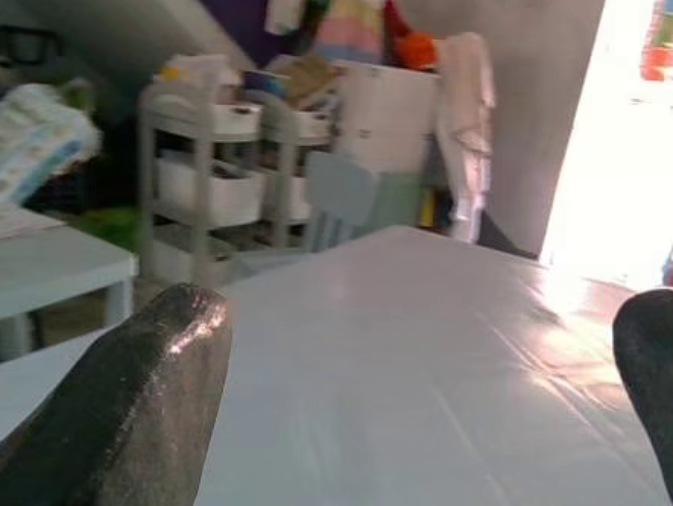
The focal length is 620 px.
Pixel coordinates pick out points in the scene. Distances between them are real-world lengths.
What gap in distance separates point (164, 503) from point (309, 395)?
0.346 metres

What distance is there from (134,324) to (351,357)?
40.1 centimetres

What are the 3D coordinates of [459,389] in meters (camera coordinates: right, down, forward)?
(0.091, 0.101, 0.448)

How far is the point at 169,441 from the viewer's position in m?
0.075

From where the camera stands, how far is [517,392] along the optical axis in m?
0.454

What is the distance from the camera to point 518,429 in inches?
15.92

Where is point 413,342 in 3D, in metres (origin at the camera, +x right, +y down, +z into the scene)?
(0.066, 0.077, 0.521)

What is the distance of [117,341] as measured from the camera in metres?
0.079

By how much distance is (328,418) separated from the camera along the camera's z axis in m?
0.392

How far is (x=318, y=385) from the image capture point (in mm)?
430

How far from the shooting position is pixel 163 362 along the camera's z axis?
0.242 ft

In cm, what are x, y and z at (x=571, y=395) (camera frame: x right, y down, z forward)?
(18.1, 11.0, 46.0)

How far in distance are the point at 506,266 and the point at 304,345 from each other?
411 millimetres

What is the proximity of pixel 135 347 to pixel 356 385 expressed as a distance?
1.217 feet

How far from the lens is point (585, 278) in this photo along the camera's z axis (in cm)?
78.8

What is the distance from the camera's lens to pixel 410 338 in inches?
20.74

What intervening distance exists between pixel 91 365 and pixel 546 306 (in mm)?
647
